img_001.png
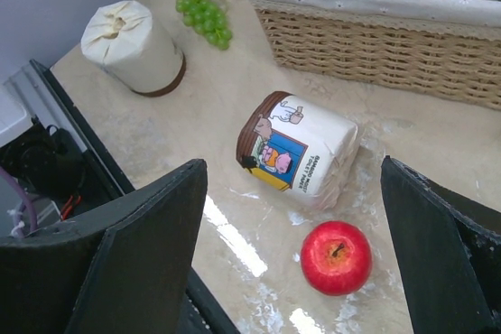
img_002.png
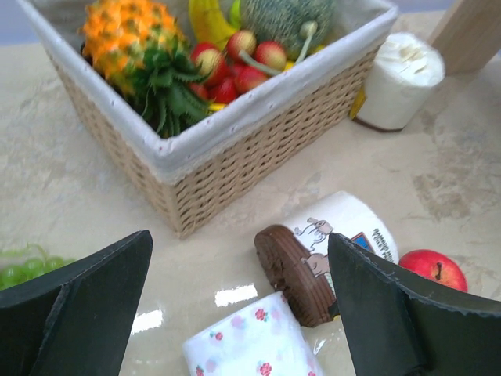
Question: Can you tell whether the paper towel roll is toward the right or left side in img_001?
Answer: Left.

